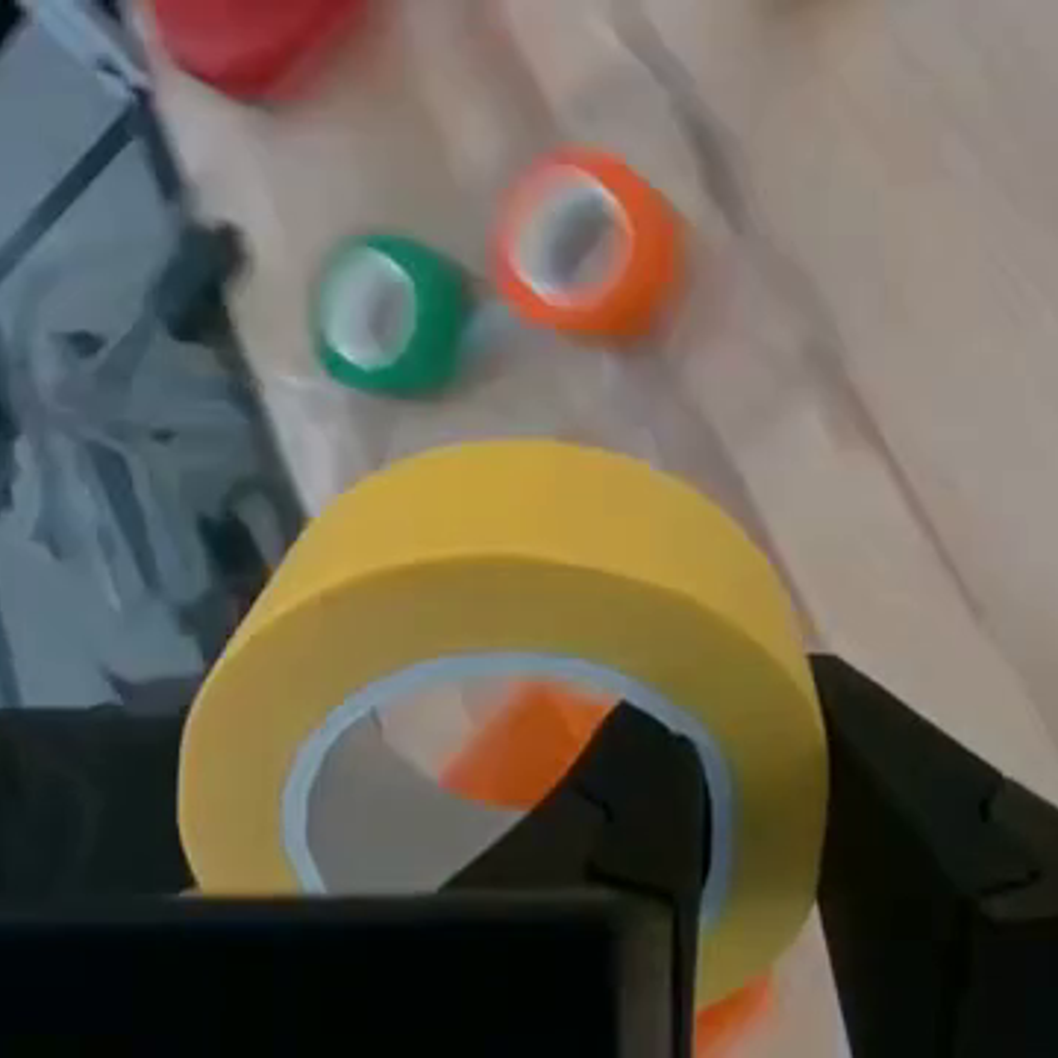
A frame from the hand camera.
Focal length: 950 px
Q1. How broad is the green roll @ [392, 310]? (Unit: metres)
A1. 0.061 m

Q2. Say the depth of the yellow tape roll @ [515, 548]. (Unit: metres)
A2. 0.074 m

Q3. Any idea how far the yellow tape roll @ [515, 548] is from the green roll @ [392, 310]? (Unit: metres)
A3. 0.311 m

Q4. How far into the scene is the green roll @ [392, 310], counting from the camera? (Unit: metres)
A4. 0.360 m

